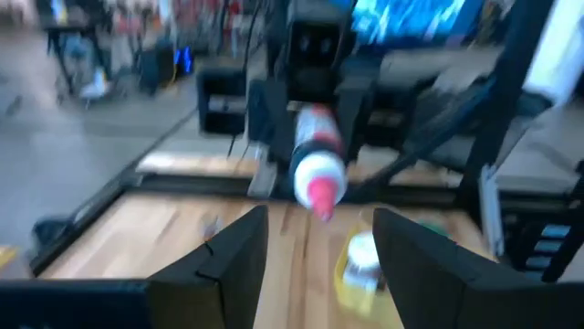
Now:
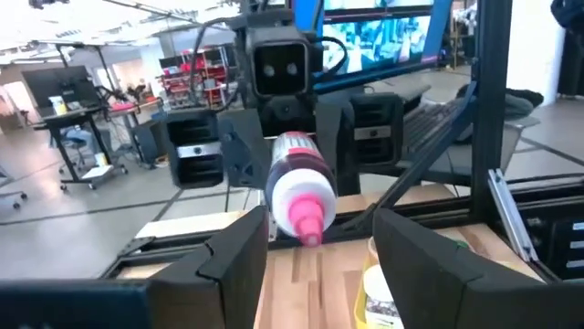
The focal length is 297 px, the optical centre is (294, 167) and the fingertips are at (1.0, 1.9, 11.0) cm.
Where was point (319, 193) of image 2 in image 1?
[336, 176]
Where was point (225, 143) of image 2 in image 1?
[251, 107]
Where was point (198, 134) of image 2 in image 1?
[227, 92]
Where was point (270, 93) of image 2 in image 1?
[300, 66]
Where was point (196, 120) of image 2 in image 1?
[228, 80]
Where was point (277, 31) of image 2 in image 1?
[319, 8]
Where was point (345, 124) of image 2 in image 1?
[364, 109]
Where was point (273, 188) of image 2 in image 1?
[297, 166]
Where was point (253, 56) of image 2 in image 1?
[292, 29]
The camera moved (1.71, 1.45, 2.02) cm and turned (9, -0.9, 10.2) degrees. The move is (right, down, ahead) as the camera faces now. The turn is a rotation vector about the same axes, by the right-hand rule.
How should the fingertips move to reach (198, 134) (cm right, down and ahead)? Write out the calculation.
Same point in image 1: (227, 92)
Lens distortion: small
With the camera's turn undone = (227, 92) rotated by (-9, 0.9, -10.2) degrees = (226, 152)
Disparity in x = 226 - 198 = 28 px
Pixels from centre = 226 - 294 = -68 px
Depth = (focal length × move right - pixels from centre × move ahead) / disparity = (297 × 1.71 - (-68) × 2.02) / 28 = (507.87 - (-137.36)) / 28 = 645.23 / 28 = 23.0 cm
Right of the camera = (x - centre x) × depth / focal length = (198 - 294) × 23.0 / 297 = -7.4 cm
Down from the camera = (y - centre y) × depth / focal length = (134 - 167) × 23.0 / 297 = -2.6 cm
Offset = (right, down, depth) - fingertips = (-7.4, -2.6, 23.0) - (1.0, 1.9, 11.0) = (-8.4, -4.5, 12.0) cm
If I closed now, would that point be between the fingertips? no
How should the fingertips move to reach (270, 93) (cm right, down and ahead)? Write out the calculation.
Same point in image 1: (300, 66)
Lens distortion: small
With the camera's turn undone = (300, 66) rotated by (-9, 0.9, -10.2) degrees = (291, 116)
Disparity in y = 116 - 93 = 23 px
Pixels from centre = 116 - 167 = -51 px
Depth = (focal length × move down - pixels from centre × move ahead) / disparity = (297 × 1.45 - (-51) × 2.02) / 23 = (430.65 - (-103.02)) / 23 = 533.67 / 23 = 23.2 cm
Right of the camera = (x - centre x) × depth / focal length = (270 - 294) × 23.2 / 297 = -1.9 cm
Down from the camera = (y - centre y) × depth / focal length = (93 - 167) × 23.2 / 297 = -5.8 cm
Offset = (right, down, depth) - fingertips = (-1.9, -5.8, 23.2) - (1.0, 1.9, 11.0) = (-2.9, -7.7, 12.2) cm
If I closed now, would that point be between the fingertips? no
